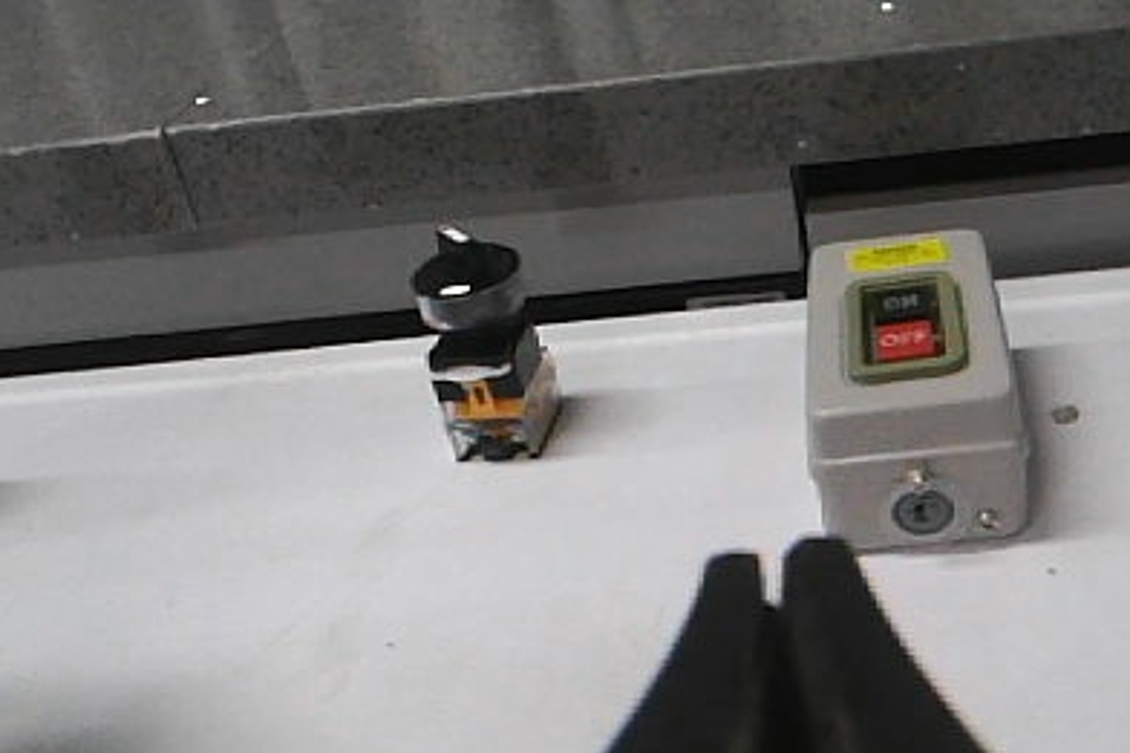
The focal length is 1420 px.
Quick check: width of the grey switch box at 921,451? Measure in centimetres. 5.4 centimetres.
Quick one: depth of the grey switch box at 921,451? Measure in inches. 14.8 inches.
